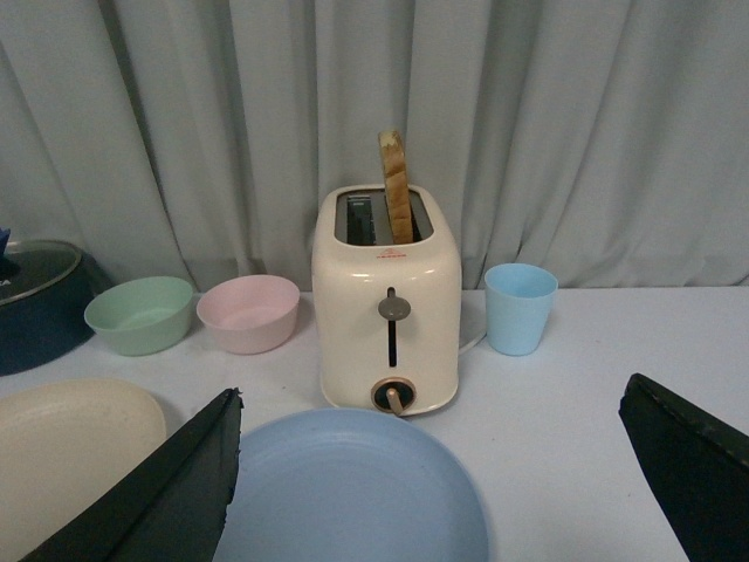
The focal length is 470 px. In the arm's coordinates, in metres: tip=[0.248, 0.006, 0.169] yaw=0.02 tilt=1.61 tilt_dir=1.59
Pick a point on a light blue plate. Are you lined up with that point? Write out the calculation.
Light blue plate: at (350, 493)
Spot straight below the gripper: below the image
Gap right in the image: about -0.036 m
Gap up in the image: about 0.169 m
Image right, in the arm's axes = (cos(yaw), sin(yaw)) = (cos(0.02), sin(0.02)) = (1.000, 0.020)
Image up, in the arm's axes = (-sin(yaw), cos(yaw)) = (-0.020, 1.000)
Move = gap right * image right + gap up * image up = -0.036 * (1.000, 0.020) + 0.169 * (-0.020, 1.000) = (-0.039, 0.168) m
New position = tip + move = (0.248, 0.006) + (-0.039, 0.168) = (0.209, 0.174) m
Length of the move = sqrt((-0.039)^2 + 0.168^2) = 0.172 m
Lined up (within 0.02 m)? 0.172 >= 0.02, so no
